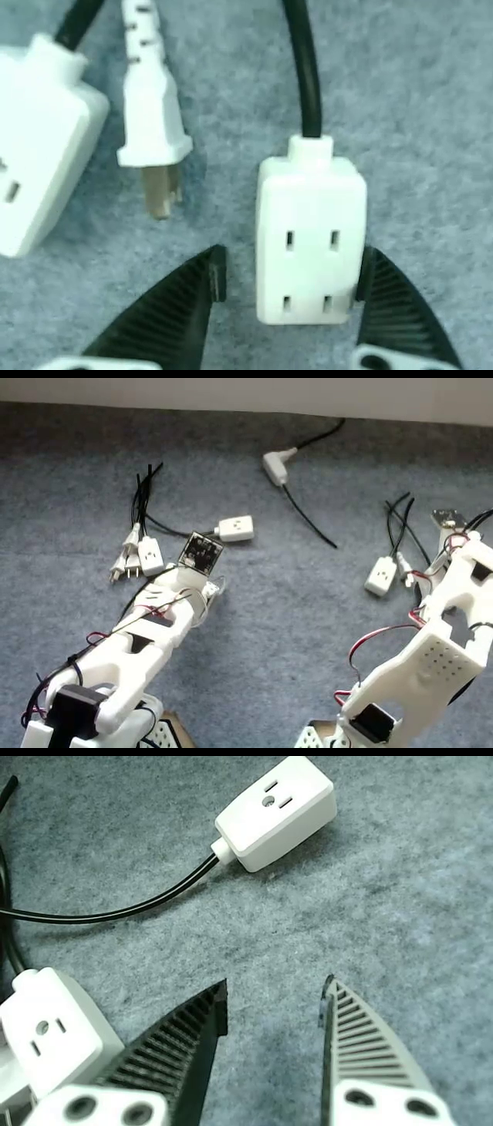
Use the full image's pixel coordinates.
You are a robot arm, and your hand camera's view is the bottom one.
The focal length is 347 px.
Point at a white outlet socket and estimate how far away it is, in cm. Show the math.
Position in the image: (276, 811)
Edge pixels: (231, 847), (326, 775)
Size in the image = sqrt((326 - 231)^2 + (847 - 775)^2) = 119 px
True size: about 4.8 cm
Depth = focal length * true size / size in the image = 347 * 4.8 / 119 = 14.0 cm
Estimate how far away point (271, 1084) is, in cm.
12.6
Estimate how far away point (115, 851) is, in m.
0.182
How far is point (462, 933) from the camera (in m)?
0.132
